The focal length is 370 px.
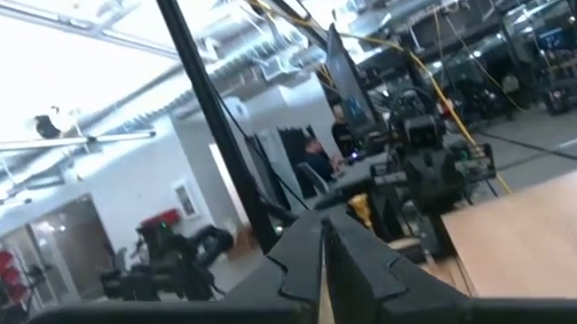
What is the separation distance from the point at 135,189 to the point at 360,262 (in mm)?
5431

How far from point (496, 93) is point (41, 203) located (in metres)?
6.401

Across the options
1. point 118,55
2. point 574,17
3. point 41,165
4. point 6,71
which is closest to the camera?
point 6,71

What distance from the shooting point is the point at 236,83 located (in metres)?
5.148

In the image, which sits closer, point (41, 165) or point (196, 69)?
point (196, 69)

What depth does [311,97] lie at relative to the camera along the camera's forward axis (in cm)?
519.2

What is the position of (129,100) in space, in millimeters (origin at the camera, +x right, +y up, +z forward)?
(-2072, 810, 4832)

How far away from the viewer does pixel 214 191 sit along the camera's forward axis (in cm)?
536.4

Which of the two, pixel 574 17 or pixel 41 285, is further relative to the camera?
pixel 574 17

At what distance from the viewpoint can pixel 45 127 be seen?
166.76 inches

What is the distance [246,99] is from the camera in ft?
16.975

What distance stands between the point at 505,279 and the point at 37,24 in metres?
3.571

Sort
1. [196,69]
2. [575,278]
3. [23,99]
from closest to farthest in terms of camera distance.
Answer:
[575,278]
[196,69]
[23,99]

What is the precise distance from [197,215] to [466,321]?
5.444m

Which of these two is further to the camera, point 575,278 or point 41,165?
point 41,165

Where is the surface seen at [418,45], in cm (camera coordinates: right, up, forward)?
(198.4, 178.2, 562.7)

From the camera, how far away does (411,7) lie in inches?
216.91

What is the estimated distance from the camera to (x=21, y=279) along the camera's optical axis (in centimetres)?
413.1

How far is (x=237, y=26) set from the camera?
16.219 ft

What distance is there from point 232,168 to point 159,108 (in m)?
4.708

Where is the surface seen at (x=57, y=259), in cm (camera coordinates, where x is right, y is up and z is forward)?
(-280.2, -118.2, 447.0)

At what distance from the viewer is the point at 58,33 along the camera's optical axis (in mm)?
3288

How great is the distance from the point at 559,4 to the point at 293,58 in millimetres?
3890
